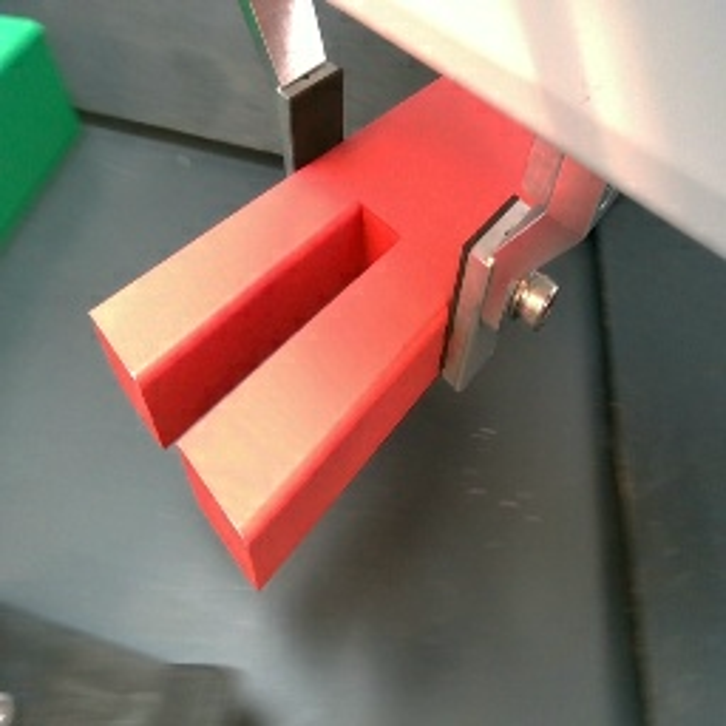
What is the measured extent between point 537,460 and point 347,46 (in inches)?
7.66

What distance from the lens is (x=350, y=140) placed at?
165 mm

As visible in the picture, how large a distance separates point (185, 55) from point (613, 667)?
312mm

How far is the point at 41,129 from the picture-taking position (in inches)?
10.03

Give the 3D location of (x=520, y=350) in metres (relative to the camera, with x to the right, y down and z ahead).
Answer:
(0.079, -0.006, 0.211)

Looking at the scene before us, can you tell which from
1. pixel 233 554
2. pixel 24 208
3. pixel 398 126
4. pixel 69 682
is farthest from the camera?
pixel 24 208

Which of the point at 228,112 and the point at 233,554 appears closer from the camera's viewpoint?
the point at 233,554

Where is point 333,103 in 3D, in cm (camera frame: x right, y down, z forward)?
(-0.7, -6.9, 15.5)

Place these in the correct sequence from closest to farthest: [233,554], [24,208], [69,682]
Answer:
1. [233,554]
2. [69,682]
3. [24,208]

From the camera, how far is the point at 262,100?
0.26m

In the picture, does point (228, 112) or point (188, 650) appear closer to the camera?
point (188, 650)

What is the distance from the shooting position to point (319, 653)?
0.490 ft

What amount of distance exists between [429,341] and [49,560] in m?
0.15

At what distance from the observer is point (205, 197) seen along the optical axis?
259mm

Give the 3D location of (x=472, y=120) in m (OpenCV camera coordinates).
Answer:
(0.047, -0.073, 0.176)

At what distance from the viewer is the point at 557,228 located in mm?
105

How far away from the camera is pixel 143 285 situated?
12.4cm

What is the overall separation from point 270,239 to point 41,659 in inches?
4.87

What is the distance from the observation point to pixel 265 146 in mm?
266

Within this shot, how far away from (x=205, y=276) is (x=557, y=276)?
0.19 m

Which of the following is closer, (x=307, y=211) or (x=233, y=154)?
(x=307, y=211)

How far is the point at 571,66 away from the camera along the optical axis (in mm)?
62

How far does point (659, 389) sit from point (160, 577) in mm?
199
